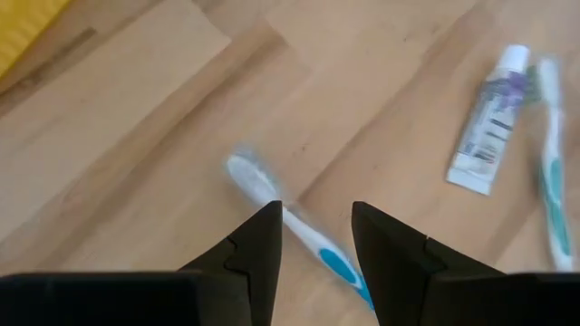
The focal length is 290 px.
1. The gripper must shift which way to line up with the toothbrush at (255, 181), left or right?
left
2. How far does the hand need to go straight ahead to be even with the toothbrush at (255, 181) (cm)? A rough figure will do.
5
